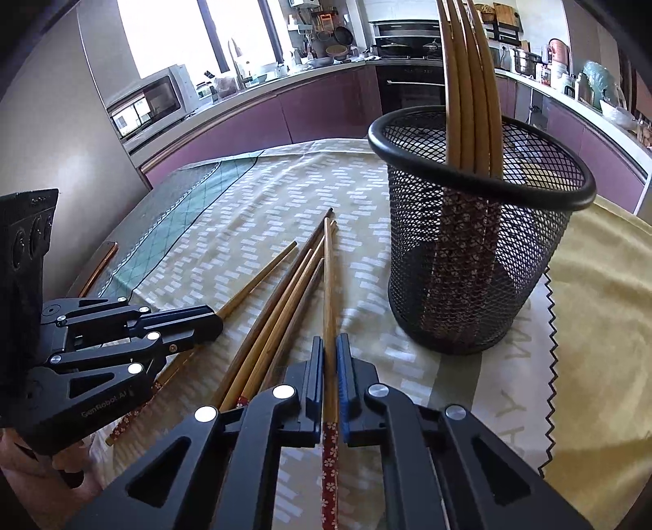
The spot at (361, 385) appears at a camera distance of 8.5 centimetres.
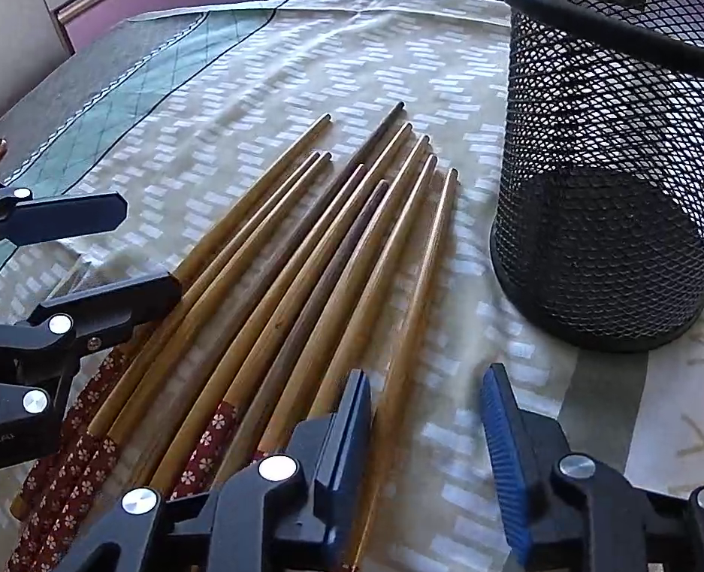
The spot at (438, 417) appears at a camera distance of 12.2 centimetres.
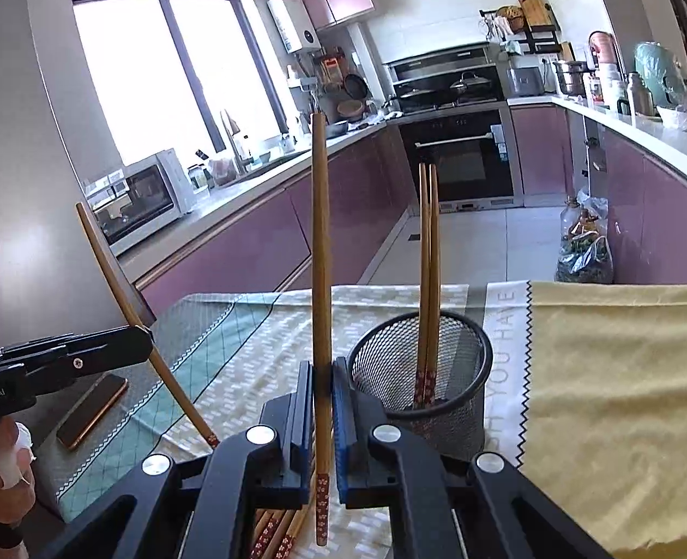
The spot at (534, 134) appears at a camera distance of 181.9 centimetres.
